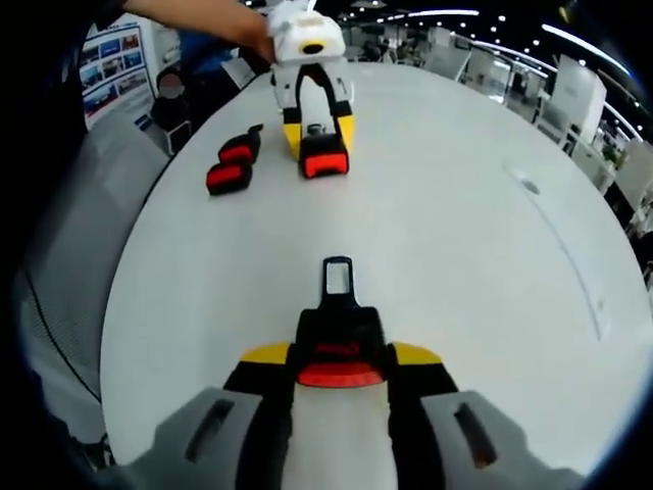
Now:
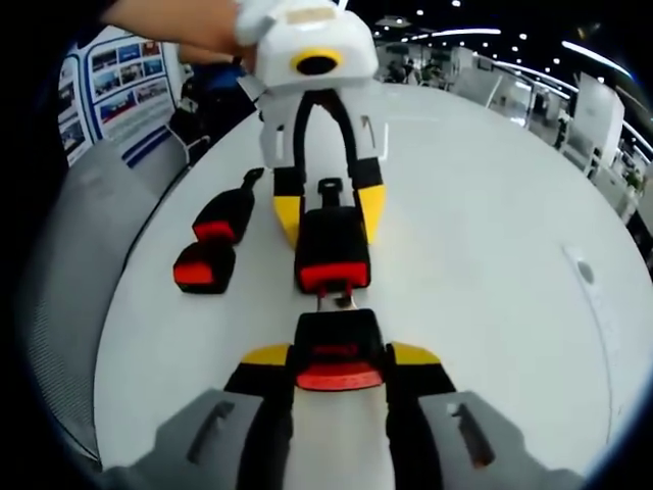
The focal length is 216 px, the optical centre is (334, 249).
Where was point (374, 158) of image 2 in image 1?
[346, 101]
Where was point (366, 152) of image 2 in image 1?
[341, 97]
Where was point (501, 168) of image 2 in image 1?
[455, 120]
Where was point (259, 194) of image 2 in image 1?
[264, 137]
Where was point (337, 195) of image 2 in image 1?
[320, 132]
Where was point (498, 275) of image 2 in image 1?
[443, 171]
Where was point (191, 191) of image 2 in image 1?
[199, 147]
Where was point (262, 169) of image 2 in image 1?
[262, 125]
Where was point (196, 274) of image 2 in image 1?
[227, 172]
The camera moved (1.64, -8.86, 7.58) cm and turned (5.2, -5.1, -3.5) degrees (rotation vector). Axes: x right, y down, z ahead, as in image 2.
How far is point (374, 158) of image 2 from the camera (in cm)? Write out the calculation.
Match in image 1: (346, 101)
Lens distortion: too large to triangulate
Depth ≈ 14.9 cm
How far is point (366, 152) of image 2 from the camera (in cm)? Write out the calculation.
Match in image 1: (341, 97)
Lens distortion: too large to triangulate
Depth ≈ 14.6 cm
